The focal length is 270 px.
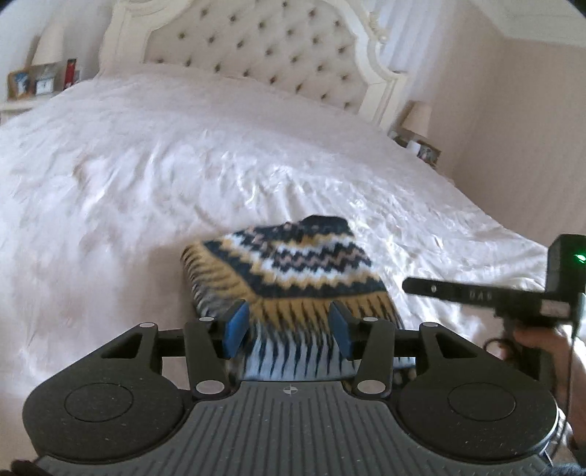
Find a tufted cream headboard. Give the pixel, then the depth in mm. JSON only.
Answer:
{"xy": [264, 55], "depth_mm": 1122}

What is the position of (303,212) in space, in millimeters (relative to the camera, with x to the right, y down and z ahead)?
(16, -49, 436)

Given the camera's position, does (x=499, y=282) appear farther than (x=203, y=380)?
Yes

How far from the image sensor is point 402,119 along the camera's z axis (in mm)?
1499

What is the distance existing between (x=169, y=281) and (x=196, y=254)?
40 millimetres

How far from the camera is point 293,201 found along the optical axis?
1.486 ft

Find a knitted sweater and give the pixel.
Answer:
(293,271)

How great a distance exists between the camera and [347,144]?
85.5 centimetres

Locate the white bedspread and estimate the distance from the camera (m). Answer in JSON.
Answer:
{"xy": [147, 190], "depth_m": 0.357}

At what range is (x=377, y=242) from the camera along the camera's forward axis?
0.425m

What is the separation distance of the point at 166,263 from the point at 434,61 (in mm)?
1852

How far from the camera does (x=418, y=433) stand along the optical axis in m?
0.042

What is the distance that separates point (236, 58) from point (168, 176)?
3.517 feet

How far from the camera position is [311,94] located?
4.272 ft

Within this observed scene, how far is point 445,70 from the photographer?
4.304 ft

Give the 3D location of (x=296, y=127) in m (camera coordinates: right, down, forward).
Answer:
(0.009, -0.368, 0.815)

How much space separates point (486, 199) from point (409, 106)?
33.12 inches

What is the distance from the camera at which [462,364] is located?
0.061m

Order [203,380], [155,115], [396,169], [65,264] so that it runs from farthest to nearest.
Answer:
1. [396,169]
2. [155,115]
3. [65,264]
4. [203,380]
